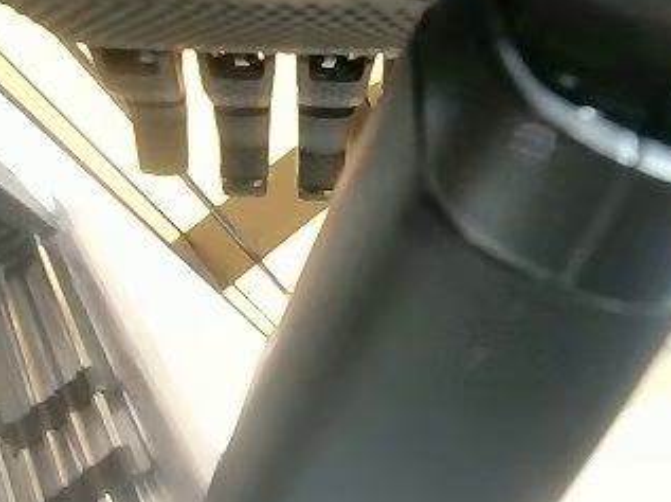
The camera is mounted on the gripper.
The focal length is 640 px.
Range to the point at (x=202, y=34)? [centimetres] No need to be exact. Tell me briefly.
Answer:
The point at (x=202, y=34) sits about 8 cm away.
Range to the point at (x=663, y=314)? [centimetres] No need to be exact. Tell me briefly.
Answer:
The point at (x=663, y=314) sits about 6 cm away.
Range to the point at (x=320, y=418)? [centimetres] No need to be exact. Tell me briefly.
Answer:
The point at (x=320, y=418) sits about 7 cm away.
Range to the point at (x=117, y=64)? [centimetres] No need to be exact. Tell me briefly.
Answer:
The point at (x=117, y=64) sits about 11 cm away.
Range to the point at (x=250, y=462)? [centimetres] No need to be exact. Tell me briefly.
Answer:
The point at (x=250, y=462) sits about 8 cm away.
